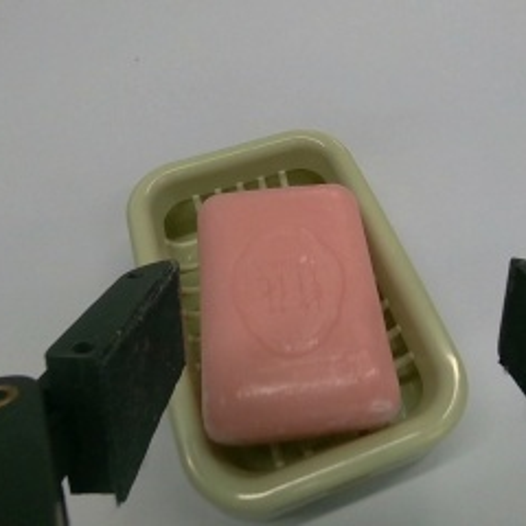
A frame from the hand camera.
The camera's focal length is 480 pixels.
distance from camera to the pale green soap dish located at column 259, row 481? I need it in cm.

12.4 cm

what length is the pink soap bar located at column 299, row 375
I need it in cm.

7.4 cm

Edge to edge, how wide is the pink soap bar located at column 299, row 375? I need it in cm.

5.0 cm

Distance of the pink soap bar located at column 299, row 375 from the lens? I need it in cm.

12.4 cm

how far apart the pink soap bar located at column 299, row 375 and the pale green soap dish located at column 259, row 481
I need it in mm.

29 mm

